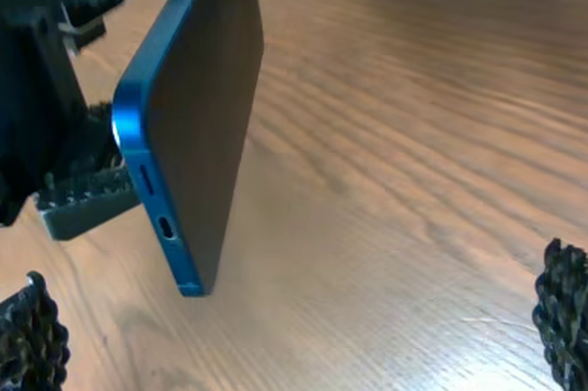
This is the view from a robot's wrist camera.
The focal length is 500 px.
the phone horizontal side vs hand = left
Tool tip up/down in camera frame to the phone = up
the phone approach-axis distance ahead of gripper (m) = 0.051
